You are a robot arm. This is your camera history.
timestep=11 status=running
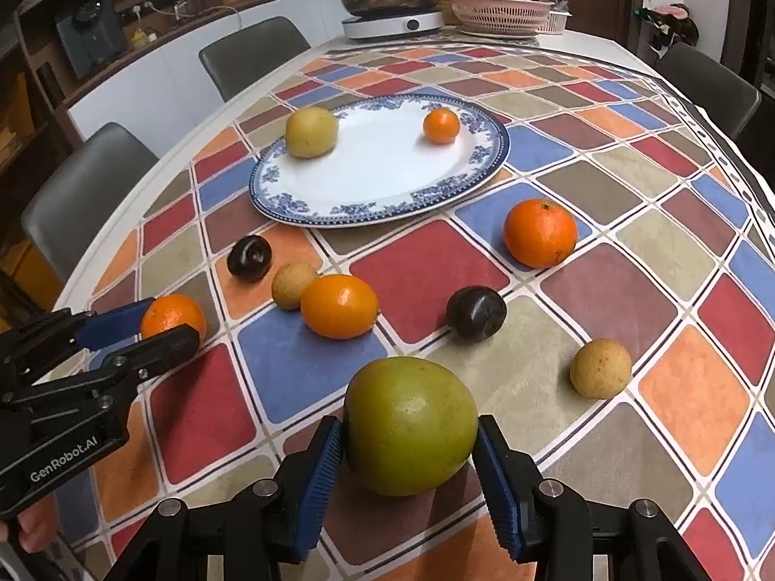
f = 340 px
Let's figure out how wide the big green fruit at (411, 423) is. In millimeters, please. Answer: 43 mm
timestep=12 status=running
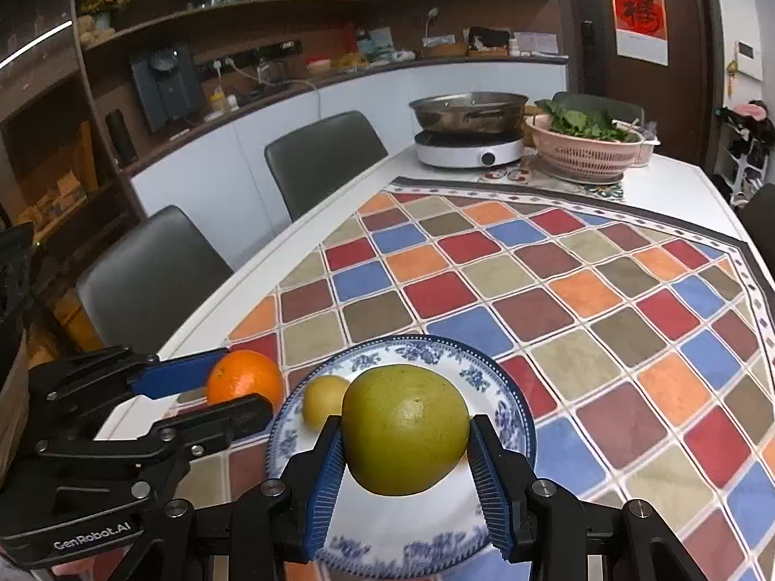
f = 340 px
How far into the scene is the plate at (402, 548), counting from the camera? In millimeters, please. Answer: 197 mm
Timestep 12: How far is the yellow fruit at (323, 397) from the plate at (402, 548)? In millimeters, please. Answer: 128 mm
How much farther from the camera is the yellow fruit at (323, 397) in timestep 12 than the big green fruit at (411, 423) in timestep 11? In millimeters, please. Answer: 159 mm
